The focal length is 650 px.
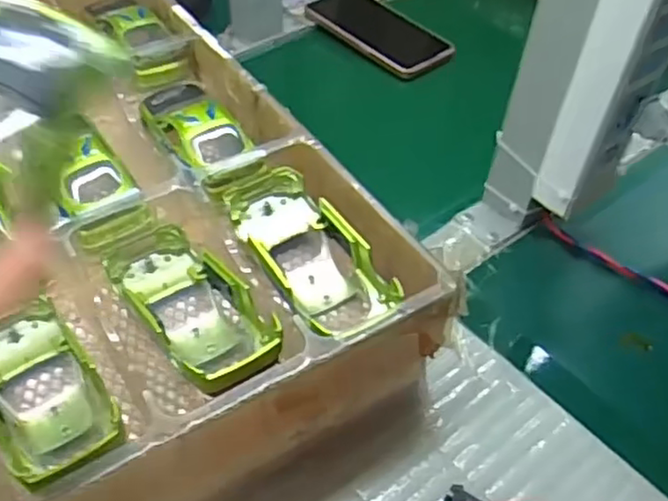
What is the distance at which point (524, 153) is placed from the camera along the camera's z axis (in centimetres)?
46.9

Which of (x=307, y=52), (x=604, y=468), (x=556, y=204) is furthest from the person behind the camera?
(x=307, y=52)

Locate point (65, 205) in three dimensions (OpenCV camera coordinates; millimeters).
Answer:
(-166, -27, 397)

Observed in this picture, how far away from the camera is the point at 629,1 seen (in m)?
0.363

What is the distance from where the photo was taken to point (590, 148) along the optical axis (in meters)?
0.424

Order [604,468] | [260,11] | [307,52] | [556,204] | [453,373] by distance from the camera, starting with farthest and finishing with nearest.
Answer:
1. [307,52]
2. [260,11]
3. [556,204]
4. [453,373]
5. [604,468]

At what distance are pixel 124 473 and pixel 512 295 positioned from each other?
30.7 centimetres

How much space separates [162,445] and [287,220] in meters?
0.177

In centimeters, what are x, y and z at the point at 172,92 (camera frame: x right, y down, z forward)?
(-12.0, -11.6, 48.7)

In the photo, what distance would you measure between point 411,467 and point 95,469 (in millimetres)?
183

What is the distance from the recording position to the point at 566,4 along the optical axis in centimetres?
39.5

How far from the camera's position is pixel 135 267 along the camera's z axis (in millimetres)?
388

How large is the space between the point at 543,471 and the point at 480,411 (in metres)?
0.048

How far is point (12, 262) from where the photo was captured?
22.1cm

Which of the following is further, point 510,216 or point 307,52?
point 307,52

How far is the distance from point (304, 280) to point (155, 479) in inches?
5.98

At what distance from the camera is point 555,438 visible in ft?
1.282

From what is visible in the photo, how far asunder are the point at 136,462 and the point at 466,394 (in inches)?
8.38

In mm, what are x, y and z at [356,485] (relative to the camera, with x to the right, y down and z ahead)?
(13, 134, 365)

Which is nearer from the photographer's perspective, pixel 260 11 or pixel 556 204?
pixel 556 204

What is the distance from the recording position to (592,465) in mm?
378

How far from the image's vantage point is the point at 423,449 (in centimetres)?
38.3

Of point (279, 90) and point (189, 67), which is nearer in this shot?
point (189, 67)
